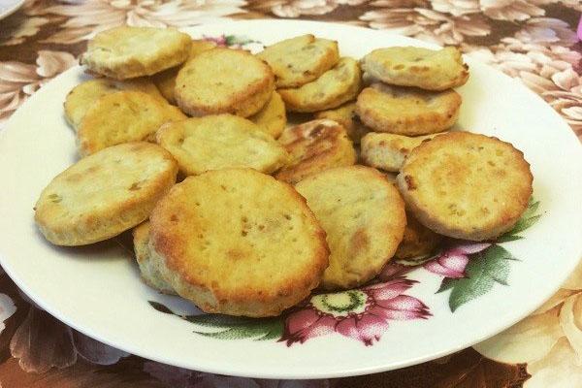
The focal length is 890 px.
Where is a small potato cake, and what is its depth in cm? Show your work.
Position in the image: (239, 244)
Opposite edges: (151, 219), (326, 266)
Span in the image = sqrt((326 - 151)^2 + (266 - 219)^2) = 181 px
Real span ≈ 6.3 cm
Depth = focal length * real span / span in the image = 890 * 6.3 / 181 = 31.0 cm
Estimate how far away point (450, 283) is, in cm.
31.7
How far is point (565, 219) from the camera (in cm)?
33.3
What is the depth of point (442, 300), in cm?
30.9
